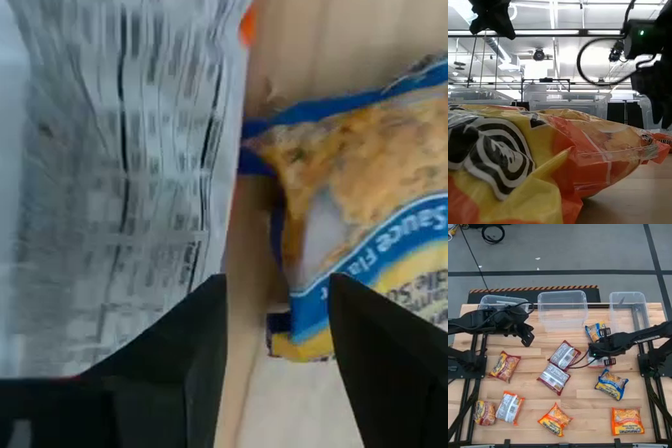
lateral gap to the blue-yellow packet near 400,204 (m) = right 0.046
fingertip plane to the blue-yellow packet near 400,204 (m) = 0.047
